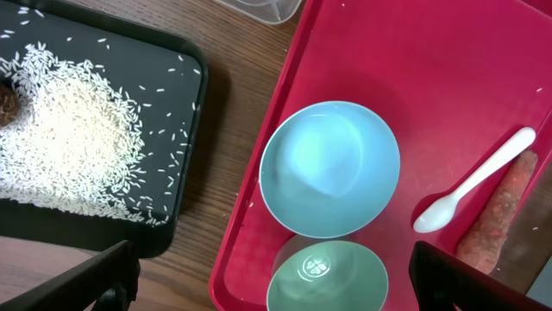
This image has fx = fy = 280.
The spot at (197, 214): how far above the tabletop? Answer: 0.0 centimeters
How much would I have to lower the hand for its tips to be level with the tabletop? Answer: 17.9 centimeters
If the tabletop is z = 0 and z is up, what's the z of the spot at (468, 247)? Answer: 2.5 centimeters
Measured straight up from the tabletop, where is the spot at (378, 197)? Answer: 4.2 centimeters
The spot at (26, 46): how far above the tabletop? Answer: 0.0 centimeters
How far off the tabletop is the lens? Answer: 26.1 centimeters
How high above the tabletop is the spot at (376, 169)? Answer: 2.6 centimeters
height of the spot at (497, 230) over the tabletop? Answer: 3.0 centimeters
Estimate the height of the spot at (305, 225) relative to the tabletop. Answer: 4.0 centimeters
